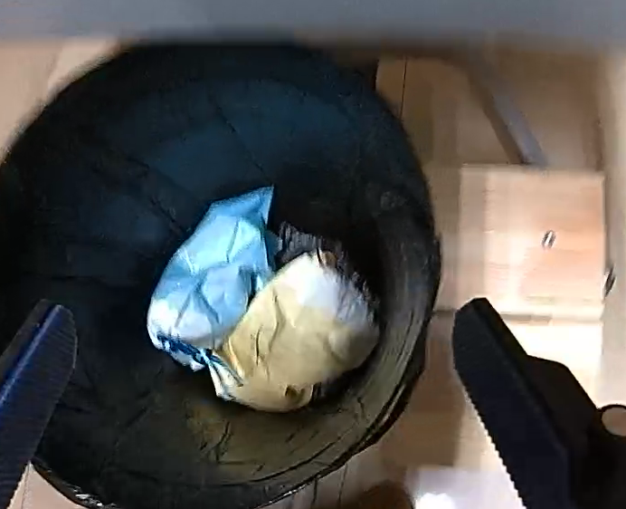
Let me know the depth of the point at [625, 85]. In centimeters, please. 84.3 centimetres.
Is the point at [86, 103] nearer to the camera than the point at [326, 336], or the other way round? The point at [86, 103].
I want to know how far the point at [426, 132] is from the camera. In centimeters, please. 87.1 centimetres.
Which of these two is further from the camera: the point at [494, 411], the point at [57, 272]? The point at [57, 272].
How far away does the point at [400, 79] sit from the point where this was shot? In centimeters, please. 90.2 centimetres.
